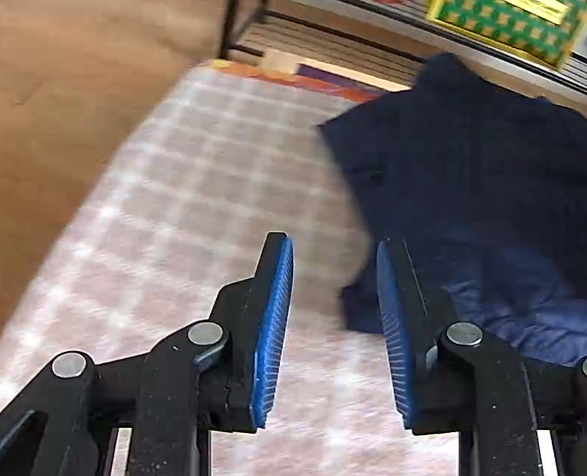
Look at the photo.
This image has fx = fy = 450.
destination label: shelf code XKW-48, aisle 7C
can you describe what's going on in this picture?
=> a black two-fingered gripper with blue ridged pads is reaching over a pale pink and white checked cloth. a dark navy piece of fabric is spread out on the cloth, on the right side. there's a brown surface off to the left and a dark metal rack along the top.
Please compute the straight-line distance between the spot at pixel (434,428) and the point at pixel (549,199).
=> Roughly 35.5 centimeters.
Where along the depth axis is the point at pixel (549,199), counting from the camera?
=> That's 35.7 centimeters.
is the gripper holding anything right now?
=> no, its fingers are open with nothing gripped between them.
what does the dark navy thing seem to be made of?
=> some kind of fabric
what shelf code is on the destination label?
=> XKW-48
